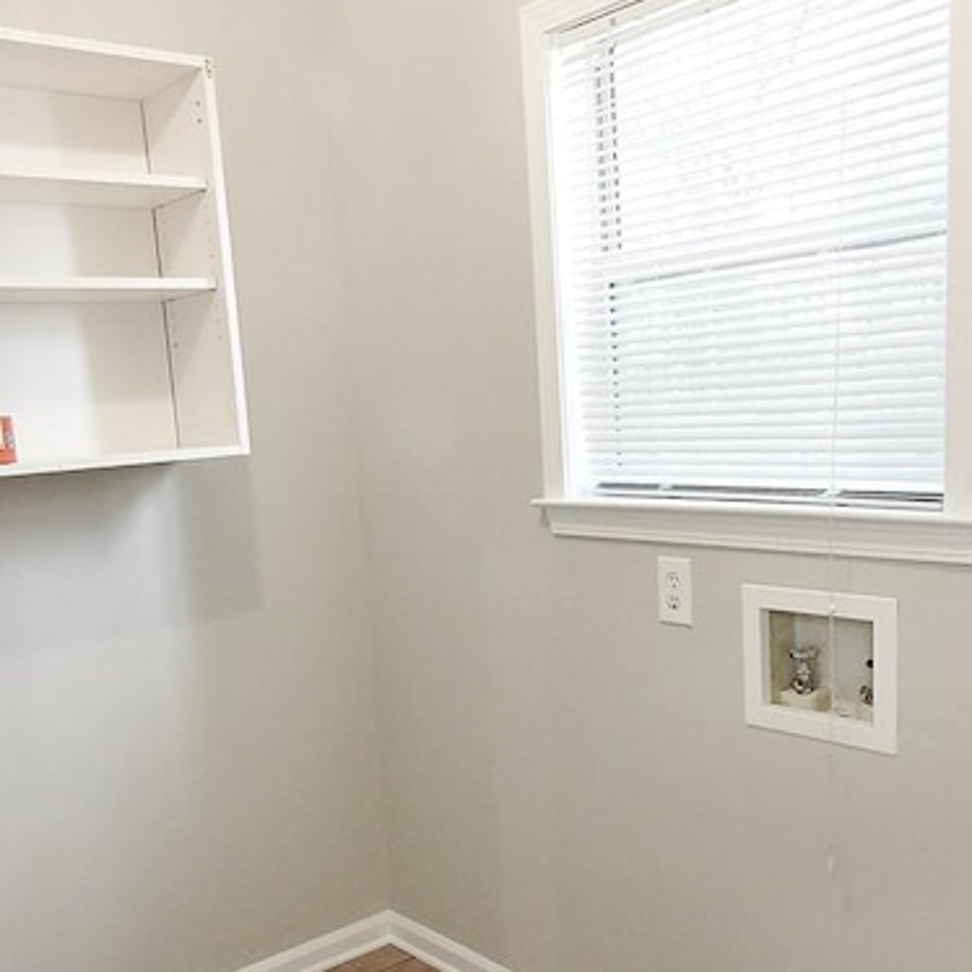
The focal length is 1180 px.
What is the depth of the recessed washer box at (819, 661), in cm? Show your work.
Edge pixels: (819, 592), (819, 741)
Actual span: about 26.0 cm
Apparent span = 741 - 592 = 149 px
Distance = focal length * actual span / apparent span = 1180 * 26.0 / 149 = 205.9 cm
